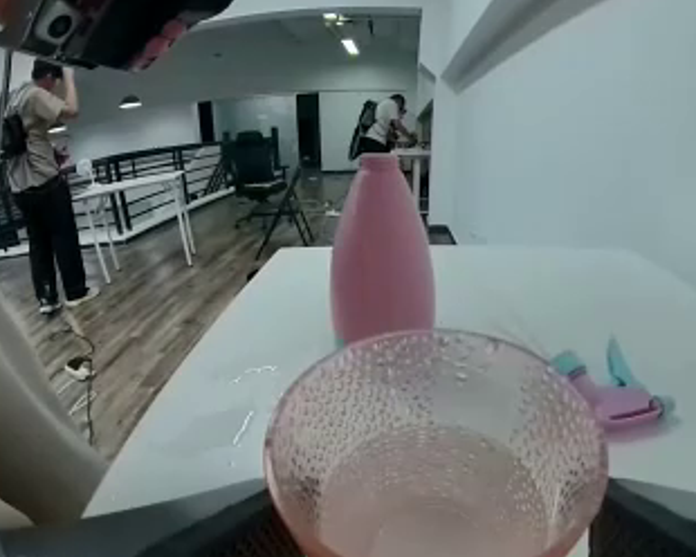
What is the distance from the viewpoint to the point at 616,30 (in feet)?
1.741

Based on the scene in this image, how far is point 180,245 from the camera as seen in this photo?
3705mm

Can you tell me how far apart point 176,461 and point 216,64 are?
5978 millimetres

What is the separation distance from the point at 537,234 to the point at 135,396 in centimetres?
183.4

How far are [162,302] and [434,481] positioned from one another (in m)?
2.690

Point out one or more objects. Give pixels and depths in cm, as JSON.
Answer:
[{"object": "cup", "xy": [434, 497], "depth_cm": 9.3}]

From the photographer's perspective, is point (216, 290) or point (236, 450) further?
point (216, 290)

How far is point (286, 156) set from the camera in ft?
17.032

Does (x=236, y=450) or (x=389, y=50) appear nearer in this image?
(x=236, y=450)

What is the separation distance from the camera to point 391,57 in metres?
4.586

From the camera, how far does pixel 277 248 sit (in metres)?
3.329

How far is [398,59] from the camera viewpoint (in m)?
4.579

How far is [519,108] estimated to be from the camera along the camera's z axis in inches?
48.48

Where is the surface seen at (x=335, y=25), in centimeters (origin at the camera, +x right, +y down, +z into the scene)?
(-35.0, -360.6, 449.9)

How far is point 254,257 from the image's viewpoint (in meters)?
3.148

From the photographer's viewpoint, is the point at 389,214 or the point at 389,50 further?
the point at 389,50

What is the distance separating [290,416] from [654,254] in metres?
0.678

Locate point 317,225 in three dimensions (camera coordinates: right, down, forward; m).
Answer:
(-0.352, -0.601, 4.011)
